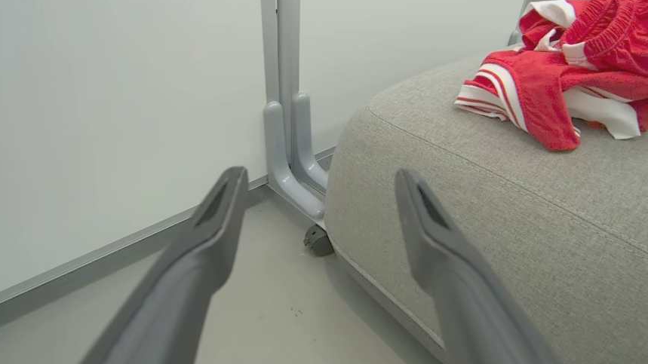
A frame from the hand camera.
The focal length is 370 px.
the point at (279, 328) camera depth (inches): 22.2
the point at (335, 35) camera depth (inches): 27.4
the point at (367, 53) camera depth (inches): 30.9
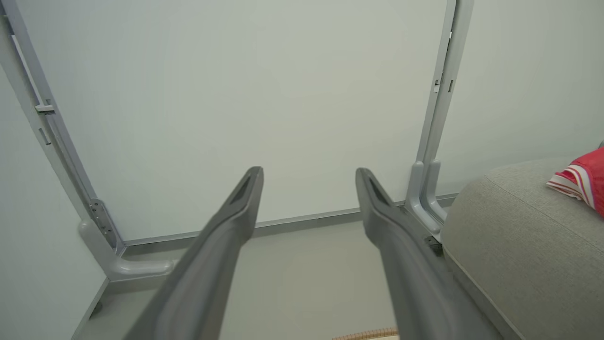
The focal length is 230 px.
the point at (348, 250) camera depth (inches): 28.6
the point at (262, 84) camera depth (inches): 22.0
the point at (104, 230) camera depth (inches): 25.0
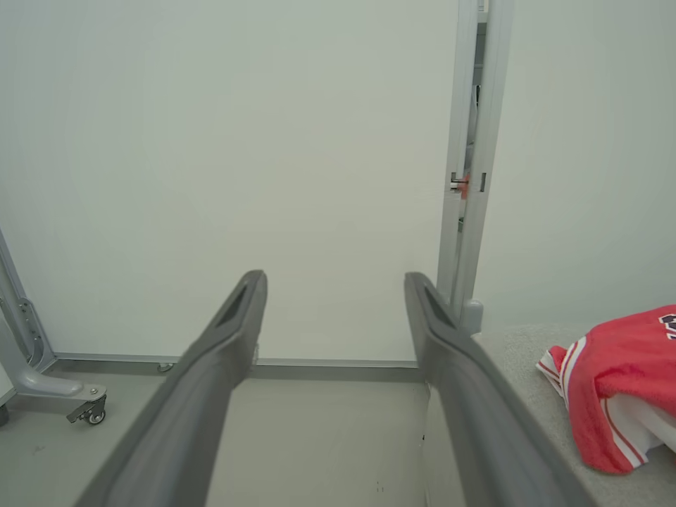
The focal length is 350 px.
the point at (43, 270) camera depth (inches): 29.1
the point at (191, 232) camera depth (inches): 27.2
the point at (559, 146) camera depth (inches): 23.7
